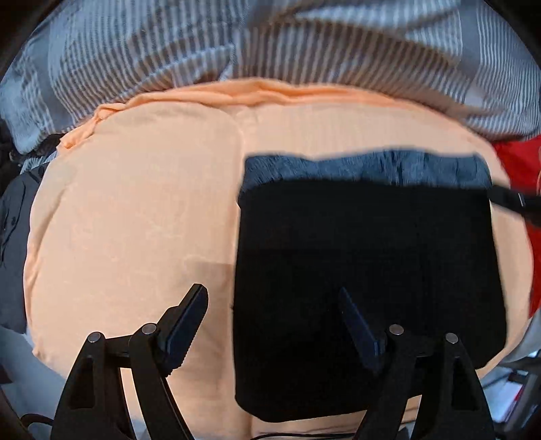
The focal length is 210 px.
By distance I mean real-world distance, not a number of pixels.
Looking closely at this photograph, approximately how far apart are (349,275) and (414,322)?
0.06m

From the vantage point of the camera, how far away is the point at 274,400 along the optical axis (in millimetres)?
98

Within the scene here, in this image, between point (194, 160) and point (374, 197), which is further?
point (194, 160)

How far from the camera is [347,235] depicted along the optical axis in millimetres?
117

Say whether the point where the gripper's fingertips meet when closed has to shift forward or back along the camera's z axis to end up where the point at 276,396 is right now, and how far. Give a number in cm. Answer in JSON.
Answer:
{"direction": "back", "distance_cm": 3.2}

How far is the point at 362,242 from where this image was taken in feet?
0.38

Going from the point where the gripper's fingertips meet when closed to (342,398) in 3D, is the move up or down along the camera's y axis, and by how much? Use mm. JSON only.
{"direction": "down", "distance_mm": 67}

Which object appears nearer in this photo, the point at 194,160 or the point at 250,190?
the point at 250,190

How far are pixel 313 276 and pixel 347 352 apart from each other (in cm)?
5.0

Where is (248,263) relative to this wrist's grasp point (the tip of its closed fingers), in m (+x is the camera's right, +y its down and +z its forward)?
(-0.014, -0.014, -0.007)

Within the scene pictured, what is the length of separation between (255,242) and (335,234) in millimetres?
48

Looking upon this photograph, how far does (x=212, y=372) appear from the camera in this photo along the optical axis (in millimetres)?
165

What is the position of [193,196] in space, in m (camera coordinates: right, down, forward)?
(-0.085, -0.035, 0.214)

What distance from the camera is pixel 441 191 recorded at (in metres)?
0.12

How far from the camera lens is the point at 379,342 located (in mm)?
63

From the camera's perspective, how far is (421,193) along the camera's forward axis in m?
0.12

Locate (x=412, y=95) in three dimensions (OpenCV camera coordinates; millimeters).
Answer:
(228, -217, 228)

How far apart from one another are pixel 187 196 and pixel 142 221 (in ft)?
0.20

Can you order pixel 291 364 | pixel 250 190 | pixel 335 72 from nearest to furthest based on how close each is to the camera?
pixel 291 364 < pixel 250 190 < pixel 335 72

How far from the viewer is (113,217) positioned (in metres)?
0.20

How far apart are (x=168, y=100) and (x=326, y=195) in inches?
10.79

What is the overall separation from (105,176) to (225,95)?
20.2 cm

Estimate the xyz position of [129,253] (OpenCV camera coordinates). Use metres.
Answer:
(-0.154, 0.026, 0.186)

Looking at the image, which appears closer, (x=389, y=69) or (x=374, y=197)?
(x=374, y=197)

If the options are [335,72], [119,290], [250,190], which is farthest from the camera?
[335,72]

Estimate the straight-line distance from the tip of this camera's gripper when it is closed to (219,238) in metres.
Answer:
0.10

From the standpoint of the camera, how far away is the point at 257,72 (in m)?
0.23
